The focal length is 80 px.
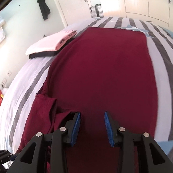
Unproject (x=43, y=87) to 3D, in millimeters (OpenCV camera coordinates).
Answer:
(-102, 1, 175)

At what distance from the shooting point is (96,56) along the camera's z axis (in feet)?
0.661

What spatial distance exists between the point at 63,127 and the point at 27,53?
20.54 inches

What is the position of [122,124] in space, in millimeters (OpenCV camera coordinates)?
(53, 56, 103)

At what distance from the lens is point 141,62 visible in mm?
160

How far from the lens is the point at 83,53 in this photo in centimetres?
22.4

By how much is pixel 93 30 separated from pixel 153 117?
0.431m

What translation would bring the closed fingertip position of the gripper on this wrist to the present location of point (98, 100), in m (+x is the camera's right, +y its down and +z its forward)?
(0.010, -0.020, 0.008)

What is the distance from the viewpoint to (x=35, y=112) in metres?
0.130

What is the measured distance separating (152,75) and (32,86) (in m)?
0.339

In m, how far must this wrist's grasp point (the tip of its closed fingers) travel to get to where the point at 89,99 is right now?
0.025

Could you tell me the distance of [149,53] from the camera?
0.179 metres

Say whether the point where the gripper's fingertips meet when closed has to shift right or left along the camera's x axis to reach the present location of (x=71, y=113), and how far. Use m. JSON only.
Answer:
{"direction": "left", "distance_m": 0.035}

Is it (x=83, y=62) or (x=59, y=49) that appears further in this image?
(x=59, y=49)

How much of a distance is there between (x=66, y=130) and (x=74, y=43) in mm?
292

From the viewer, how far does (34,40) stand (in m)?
1.342

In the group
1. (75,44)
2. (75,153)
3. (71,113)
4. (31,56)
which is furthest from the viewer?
(31,56)

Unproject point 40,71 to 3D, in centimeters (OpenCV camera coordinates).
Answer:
(-16.7, -5.5, 26.4)

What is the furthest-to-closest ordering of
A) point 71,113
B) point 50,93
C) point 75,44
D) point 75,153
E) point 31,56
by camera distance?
point 31,56 > point 75,44 > point 50,93 > point 71,113 > point 75,153

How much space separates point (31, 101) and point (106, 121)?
207mm

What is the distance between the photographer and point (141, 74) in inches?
5.57

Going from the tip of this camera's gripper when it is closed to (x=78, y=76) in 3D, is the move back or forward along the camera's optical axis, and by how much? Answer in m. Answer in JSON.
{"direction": "forward", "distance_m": 0.049}

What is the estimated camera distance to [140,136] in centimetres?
5.4

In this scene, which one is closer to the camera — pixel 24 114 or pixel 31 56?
pixel 24 114

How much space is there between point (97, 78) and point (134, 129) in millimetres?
115

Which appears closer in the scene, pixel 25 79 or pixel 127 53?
pixel 127 53

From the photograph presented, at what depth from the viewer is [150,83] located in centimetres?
12.5
